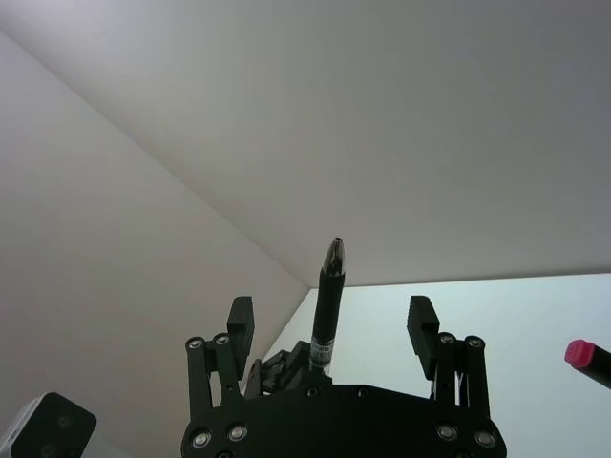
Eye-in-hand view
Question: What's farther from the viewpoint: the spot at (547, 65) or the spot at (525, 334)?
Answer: spot at (525, 334)

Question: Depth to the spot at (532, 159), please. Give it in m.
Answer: 0.325

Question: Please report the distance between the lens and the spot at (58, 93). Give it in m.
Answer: 0.822

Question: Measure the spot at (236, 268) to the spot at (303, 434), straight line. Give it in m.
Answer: 0.848

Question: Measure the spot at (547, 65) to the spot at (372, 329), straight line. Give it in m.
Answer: 0.475

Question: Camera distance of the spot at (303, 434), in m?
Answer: 0.106

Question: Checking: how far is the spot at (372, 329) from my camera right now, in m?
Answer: 0.635

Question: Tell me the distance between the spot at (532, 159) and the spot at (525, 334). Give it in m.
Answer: 0.190

